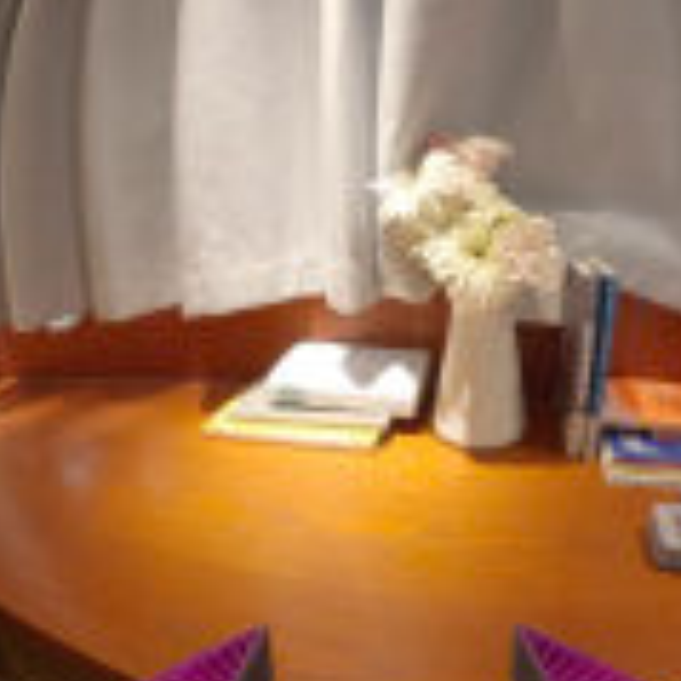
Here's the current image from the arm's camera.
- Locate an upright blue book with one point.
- [592, 357]
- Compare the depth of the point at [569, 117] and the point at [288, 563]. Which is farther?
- The point at [569, 117].
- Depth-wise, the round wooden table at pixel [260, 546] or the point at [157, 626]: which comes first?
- The point at [157, 626].
